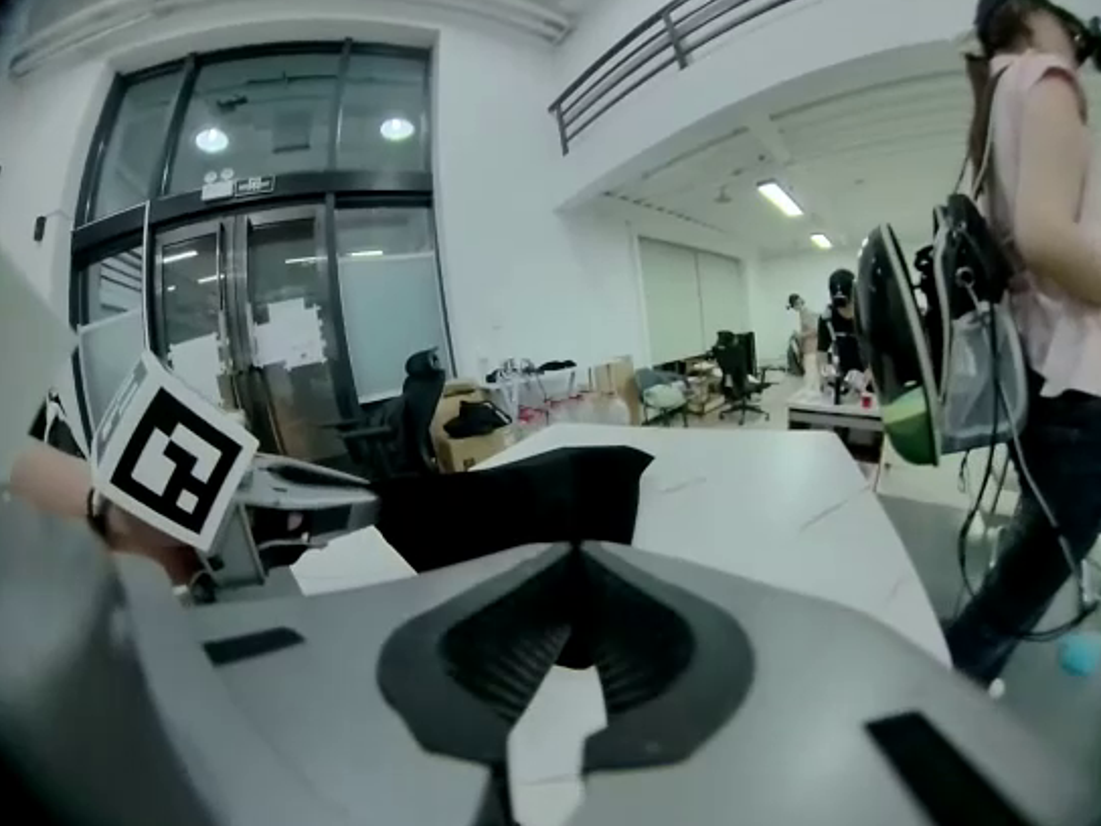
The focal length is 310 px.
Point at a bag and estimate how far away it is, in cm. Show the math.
Pixel: (480, 418)
Edges: (450, 420), (511, 420)
Size in the image = 511 - 450 = 61 px
Physical size ≈ 42.1 cm
Depth = focal length * physical size / size in the image = 310 * 42.1 / 61 = 214.0 cm
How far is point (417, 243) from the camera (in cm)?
244.8
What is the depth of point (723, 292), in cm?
519.1
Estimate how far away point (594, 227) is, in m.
3.220
